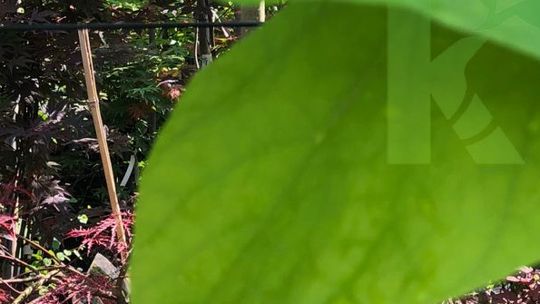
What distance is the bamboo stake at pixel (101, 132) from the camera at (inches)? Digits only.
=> 176.9
